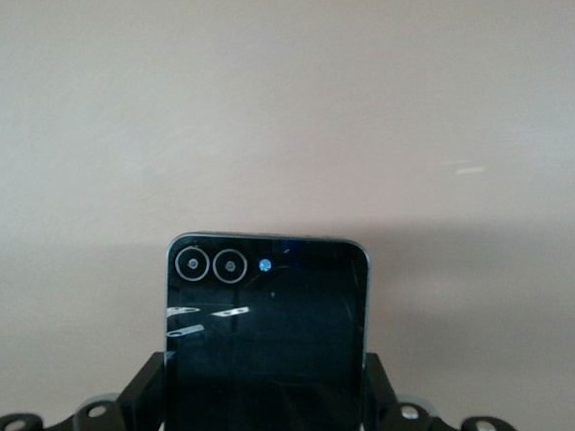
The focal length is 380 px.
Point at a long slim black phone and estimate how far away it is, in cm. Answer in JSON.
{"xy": [265, 311], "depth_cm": 14.1}
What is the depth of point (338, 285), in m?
0.14
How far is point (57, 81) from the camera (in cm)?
22.3
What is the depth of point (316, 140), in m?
0.23
